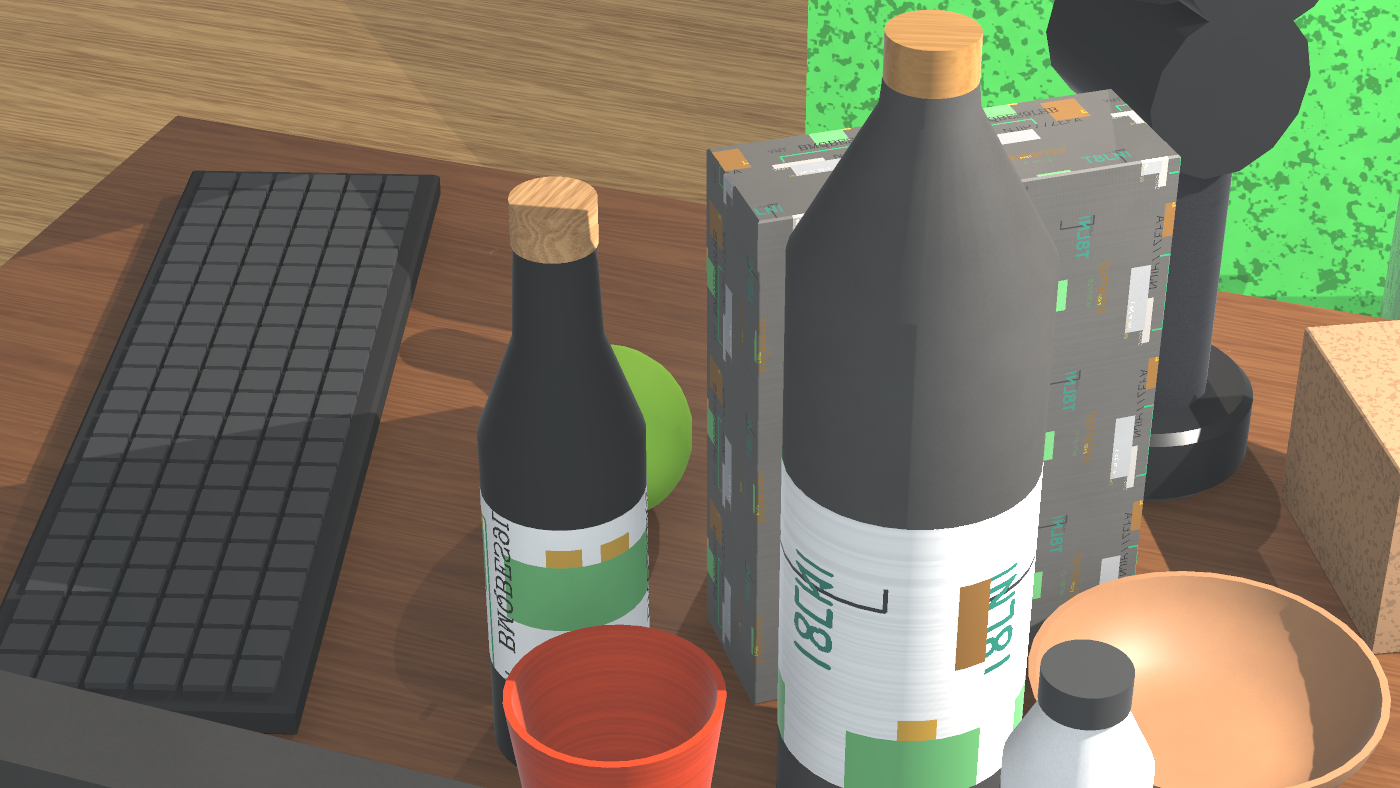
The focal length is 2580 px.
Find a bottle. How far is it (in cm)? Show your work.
Position in the image: (912, 436)
Edges: (783, 397), (1047, 402)
Size in pixels = √((1047 - 783)² + (402 - 397)²) = 264 px
True size ≈ 8.6 cm
Depth = focal length × true size / size in pixels = 2580 × 8.6 / 264 = 84.0 cm
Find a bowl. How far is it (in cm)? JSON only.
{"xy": [1233, 679], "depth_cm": 100.5}
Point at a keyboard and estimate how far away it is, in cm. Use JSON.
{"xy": [226, 450], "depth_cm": 112.1}
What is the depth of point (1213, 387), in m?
1.129
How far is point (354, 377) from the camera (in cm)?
117.1
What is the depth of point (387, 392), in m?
1.187
